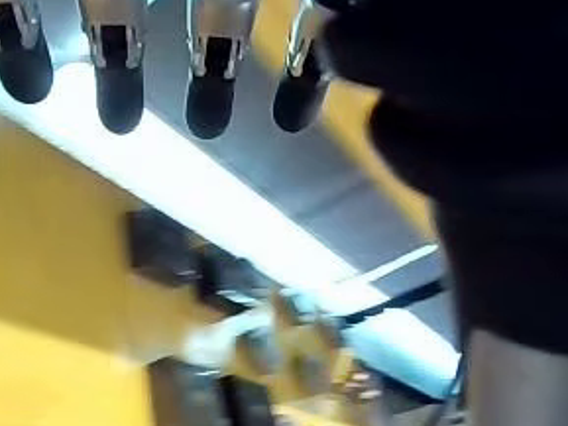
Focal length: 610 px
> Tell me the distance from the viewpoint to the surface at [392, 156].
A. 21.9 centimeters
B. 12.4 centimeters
B.
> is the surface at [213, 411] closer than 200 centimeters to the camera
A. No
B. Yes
B.
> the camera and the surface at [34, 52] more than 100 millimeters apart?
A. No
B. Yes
B.
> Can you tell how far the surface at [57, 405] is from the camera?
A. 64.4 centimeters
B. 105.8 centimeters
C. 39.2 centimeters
A.
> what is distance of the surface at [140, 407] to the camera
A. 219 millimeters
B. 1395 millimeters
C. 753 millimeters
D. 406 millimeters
C.
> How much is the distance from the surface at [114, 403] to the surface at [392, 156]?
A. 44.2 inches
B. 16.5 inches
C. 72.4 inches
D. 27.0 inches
D.
